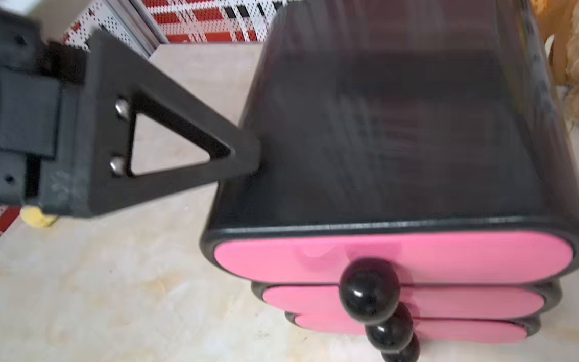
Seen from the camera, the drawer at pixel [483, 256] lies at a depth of 14.0 cm.
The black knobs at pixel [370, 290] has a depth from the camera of 15.0 cm.
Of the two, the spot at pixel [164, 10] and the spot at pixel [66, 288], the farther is the spot at pixel [164, 10].
